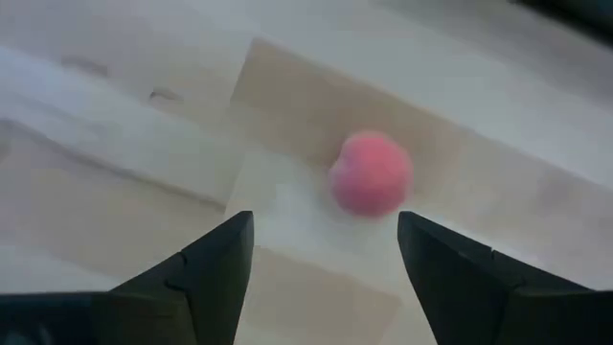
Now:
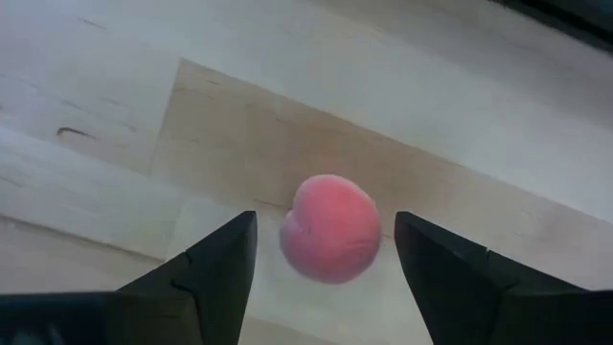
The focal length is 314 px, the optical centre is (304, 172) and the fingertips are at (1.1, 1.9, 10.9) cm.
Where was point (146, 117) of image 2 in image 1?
[221, 84]
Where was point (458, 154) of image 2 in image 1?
[472, 120]
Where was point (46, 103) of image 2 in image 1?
[140, 71]
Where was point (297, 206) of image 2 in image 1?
[343, 157]
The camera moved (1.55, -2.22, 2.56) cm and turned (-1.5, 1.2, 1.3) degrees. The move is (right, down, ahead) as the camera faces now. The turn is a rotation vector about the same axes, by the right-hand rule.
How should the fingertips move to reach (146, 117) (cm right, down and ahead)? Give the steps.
Match in image 1: (221, 84)
Lens distortion: small
With the camera's turn undone = (221, 84) rotated by (1.5, -1.2, -1.3) degrees = (211, 77)
Parallax in x = 211 - 146 = 65 px
Pixels from centre = 211 - 304 = -93 px
Depth = (focal length * move right - pixels from centre * move ahead) / parallax = (314 * 1.55 - (-93) * 2.56) / 65 = (486.7 - (-238.08)) / 65 = 724.78 / 65 = 11.2 cm
Right of the camera = (x - centre x) * depth / focal length = (146 - 304) * 11.2 / 314 = -5.6 cm
Down from the camera = (y - centre y) * depth / focal length = (117 - 172) * 11.2 / 314 = -2.0 cm
Offset = (right, down, depth) - fingertips = (-5.6, -2.0, 11.2) - (1.1, 1.9, 10.9) = (-6.7, -3.9, 0.3) cm
Would closing now pinch that exact spot? no
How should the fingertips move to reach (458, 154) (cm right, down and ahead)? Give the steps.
Match in image 1: (472, 120)
Lens distortion: small
With the camera's turn undone = (472, 120) rotated by (1.5, -1.2, -1.3) degrees = (463, 108)
Parallax in y = 108 - 154 = -46 px
Pixels from centre = 108 - 172 = -64 px
Depth = (focal length * move down - pixels from centre * move ahead) / parallax = (314 * (-2.22) - (-64) * 2.56) / (-46) = (-697.08 - (-163.84)) / (-46) = -533.24 / (-46) = 11.6 cm
Right of the camera = (x - centre x) * depth / focal length = (458 - 304) * 11.6 / 314 = 5.7 cm
Down from the camera = (y - centre y) * depth / focal length = (154 - 172) * 11.6 / 314 = -0.7 cm
Offset = (right, down, depth) - fingertips = (5.7, -0.7, 11.6) - (1.1, 1.9, 10.9) = (4.6, -2.6, 0.7) cm
Would closing now pinch that exact spot? no
